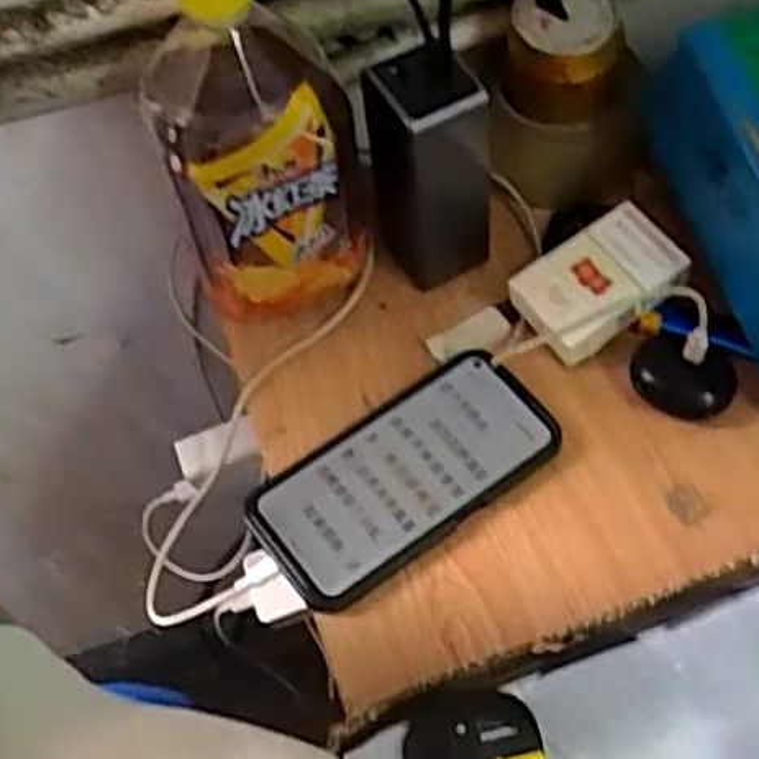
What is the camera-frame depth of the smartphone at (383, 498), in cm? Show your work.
Edges: (278, 568), (524, 387)
True span across the view ≈ 16.5 cm
Span in the image = √((524 - 278)² + (568 - 387)²) = 305 px
Focal length ≈ 990 px
Distance = focal length × true span / span in the image = 990 × 16.5 / 305 = 53.6 cm
